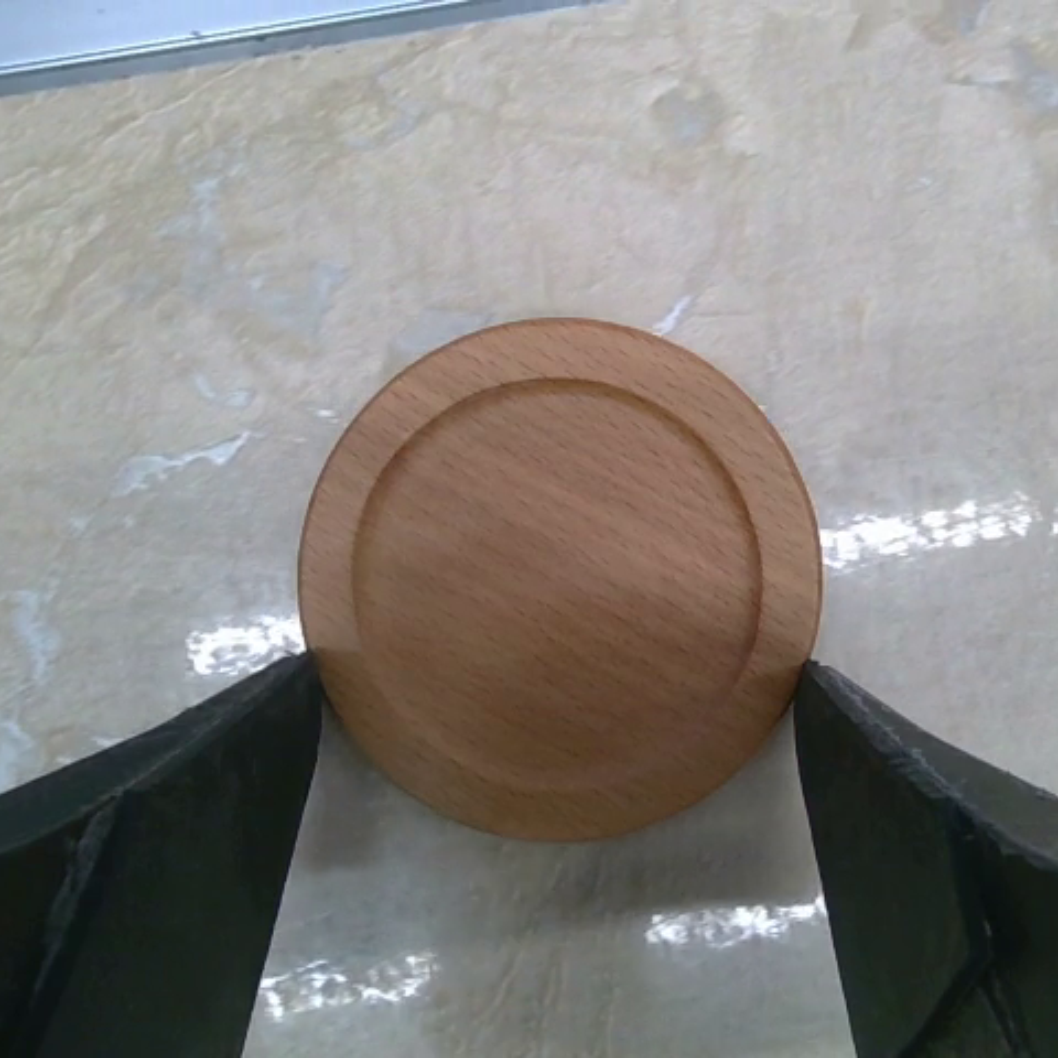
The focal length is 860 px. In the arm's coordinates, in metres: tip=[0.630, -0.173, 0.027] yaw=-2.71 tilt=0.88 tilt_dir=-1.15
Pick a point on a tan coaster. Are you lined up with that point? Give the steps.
Tan coaster: pixel (563, 549)
Spot straight below the gripper: (557, 677)
Error right in the picture ≈ 0.002 m
Error up in the picture ≈ 0.022 m
Picture right, in the arm's axes = (cos(yaw), sin(yaw)) = (cos(-2.71), sin(-2.71)) = (-0.908, -0.418)
Picture up, in the arm's axes = (-sin(yaw), cos(yaw)) = (0.418, -0.908)
Move = error right × picture right + error up × picture up = 0.002 × (-0.908, -0.418) + 0.022 × (0.418, -0.908) = (0.007, -0.021) m
Goal = tip + move = (0.630, -0.173) + (0.007, -0.021) = (0.637, -0.194) m
Distance to move = √(0.007² + (-0.021)²) = 0.022 m
Lined up (within 0.02 m)? 0.022 ≥ 0.02, so no
